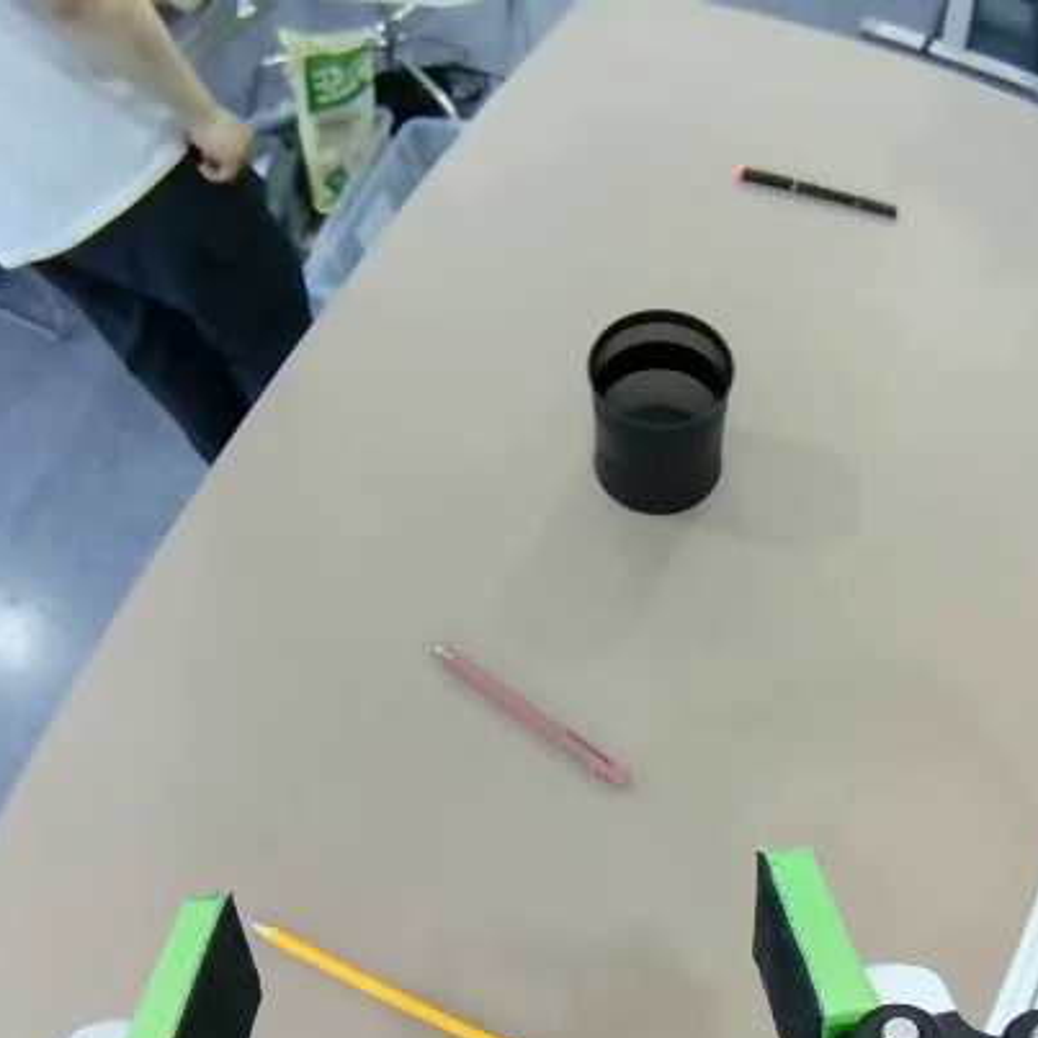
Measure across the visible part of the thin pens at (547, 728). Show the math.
Actual size ≈ 14.3 cm
Edge pixels: (434, 649), (630, 787)
Size in pixels = sqrt((630 - 434)^2 + (787 - 649)^2) = 240 px
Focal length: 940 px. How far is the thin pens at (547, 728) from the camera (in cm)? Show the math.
Depth = focal length * actual size / size in pixels = 940 * 14.3 / 240 = 56.0 cm
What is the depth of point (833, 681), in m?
0.526
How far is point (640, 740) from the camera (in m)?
0.531
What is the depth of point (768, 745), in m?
0.518
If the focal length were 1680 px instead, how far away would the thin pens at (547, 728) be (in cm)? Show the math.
Depth = focal length * actual size / size in pixels = 1680 * 14.3 / 240 = 100.1 cm
